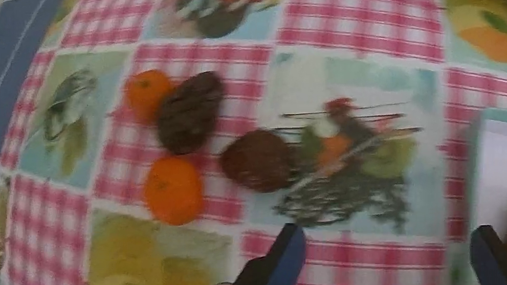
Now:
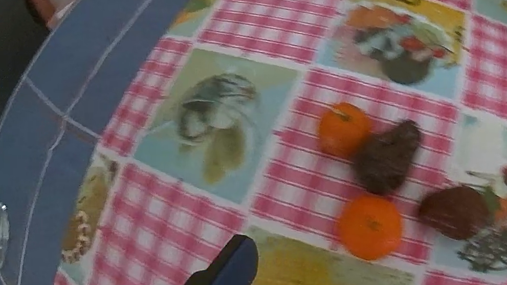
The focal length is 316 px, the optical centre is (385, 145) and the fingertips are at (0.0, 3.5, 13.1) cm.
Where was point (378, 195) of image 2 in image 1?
[178, 155]
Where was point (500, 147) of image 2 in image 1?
[321, 80]
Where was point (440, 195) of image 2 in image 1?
[236, 145]
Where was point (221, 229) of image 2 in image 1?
[75, 217]
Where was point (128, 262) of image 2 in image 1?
[27, 265]
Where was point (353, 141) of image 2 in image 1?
[153, 106]
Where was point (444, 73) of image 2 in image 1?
[259, 16]
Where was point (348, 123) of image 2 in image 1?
[148, 88]
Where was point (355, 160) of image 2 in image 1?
[158, 124]
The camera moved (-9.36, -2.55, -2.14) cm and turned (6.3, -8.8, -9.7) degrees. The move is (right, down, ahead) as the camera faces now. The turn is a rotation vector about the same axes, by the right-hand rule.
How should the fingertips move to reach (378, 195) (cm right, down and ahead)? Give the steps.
Match in image 1: (178, 155)
Lens distortion: too large to triangulate
Depth ≈ 19.5 cm
Right of the camera = (x - centre x) · depth / focal length = (378 - 385) · 19.5 / 316 = -0.4 cm
Down from the camera = (y - centre y) · depth / focal length = (195 - 145) · 19.5 / 316 = 3.1 cm
Offset = (right, down, depth) - fingertips = (-0.4, 3.1, 19.5) - (0.0, 3.5, 13.1) = (-0.4, -0.4, 6.4) cm
If I closed now, would that point be between the fingertips? no
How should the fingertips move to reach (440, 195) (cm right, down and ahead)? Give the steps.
Match in image 1: (236, 145)
Lens distortion: too large to triangulate
Depth ≈ 19.3 cm
Right of the camera = (x - centre x) · depth / focal length = (440 - 385) · 19.3 / 316 = 3.4 cm
Down from the camera = (y - centre y) · depth / focal length = (195 - 145) · 19.3 / 316 = 3.1 cm
Offset = (right, down, depth) - fingertips = (3.4, 3.1, 19.3) - (0.0, 3.5, 13.1) = (3.4, -0.4, 6.2) cm
If I closed now, would that point be between the fingertips? no
